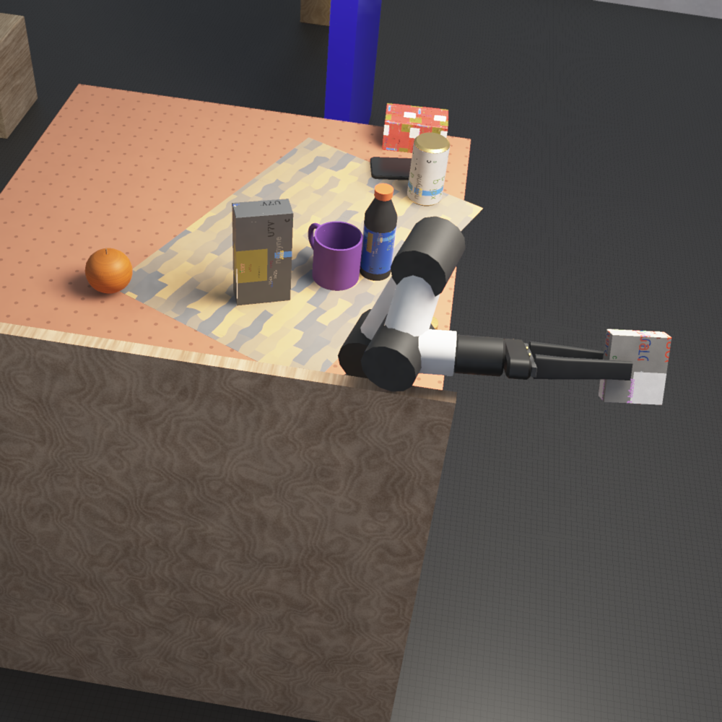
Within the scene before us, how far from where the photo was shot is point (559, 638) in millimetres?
2081

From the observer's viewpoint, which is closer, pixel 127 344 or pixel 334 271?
pixel 127 344

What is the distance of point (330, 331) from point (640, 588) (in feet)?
3.440

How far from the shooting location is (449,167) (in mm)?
1958

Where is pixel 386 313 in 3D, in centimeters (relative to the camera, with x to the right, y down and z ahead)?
(3.4, -6.2, 130.5)

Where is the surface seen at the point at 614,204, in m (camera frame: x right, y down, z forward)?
(0.831, -0.513, 3.258)

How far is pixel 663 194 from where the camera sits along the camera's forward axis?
3.324 m

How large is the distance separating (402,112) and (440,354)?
88.4 cm

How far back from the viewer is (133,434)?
4.585 ft

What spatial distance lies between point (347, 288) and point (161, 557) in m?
0.534

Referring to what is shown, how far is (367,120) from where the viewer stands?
11.310 feet

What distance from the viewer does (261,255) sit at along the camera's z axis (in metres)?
1.554

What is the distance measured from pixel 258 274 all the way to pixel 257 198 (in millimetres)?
302

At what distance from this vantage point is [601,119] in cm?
365.2

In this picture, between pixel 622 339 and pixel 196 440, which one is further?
pixel 196 440

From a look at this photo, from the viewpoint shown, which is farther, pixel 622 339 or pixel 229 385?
pixel 229 385

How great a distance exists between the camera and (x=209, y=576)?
1.618 metres
